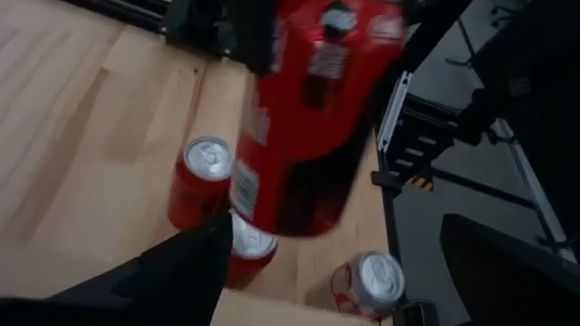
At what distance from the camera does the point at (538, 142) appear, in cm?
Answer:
236.9
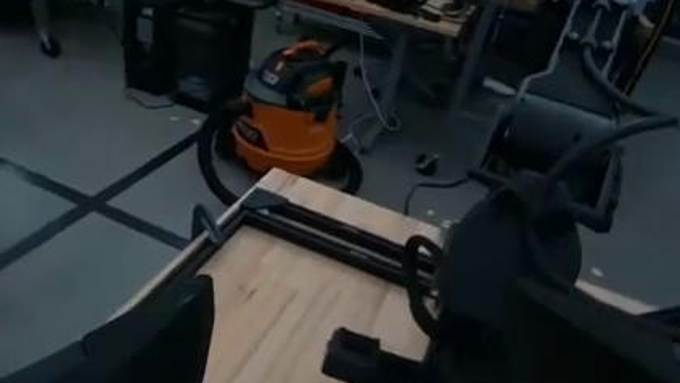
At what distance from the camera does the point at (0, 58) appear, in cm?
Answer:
304.1
